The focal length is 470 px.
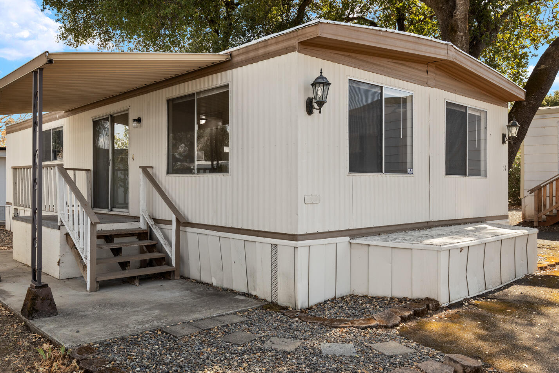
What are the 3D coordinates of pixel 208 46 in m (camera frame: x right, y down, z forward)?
(-1.82, -3.58, 11.95)

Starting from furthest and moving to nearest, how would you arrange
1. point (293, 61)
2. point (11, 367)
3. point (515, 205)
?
point (515, 205) > point (293, 61) > point (11, 367)

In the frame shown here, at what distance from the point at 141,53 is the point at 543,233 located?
395 inches

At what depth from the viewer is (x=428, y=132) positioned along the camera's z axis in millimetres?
6400

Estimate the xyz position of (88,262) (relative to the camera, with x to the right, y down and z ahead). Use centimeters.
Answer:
(-211, 84, 505)

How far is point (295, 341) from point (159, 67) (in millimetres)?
3269

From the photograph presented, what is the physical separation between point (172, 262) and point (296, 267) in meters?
1.91

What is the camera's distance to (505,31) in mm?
12073

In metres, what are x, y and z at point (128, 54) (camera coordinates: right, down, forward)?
(-1.46, -1.28, 4.45)

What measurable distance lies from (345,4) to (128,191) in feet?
28.9

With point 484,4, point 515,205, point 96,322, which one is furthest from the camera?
point 515,205

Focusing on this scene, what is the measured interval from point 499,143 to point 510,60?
5770 millimetres

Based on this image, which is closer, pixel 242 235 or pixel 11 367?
pixel 11 367

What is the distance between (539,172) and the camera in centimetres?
1323

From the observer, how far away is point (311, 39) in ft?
14.9

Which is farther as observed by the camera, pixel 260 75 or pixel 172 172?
pixel 172 172

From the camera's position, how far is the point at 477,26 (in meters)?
11.4

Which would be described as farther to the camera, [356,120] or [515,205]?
[515,205]

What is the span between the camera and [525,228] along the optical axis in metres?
6.96

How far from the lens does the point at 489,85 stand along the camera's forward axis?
762 cm

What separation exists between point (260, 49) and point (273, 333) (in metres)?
2.82

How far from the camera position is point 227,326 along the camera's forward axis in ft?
13.0

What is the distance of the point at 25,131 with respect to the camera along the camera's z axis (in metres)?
10.7
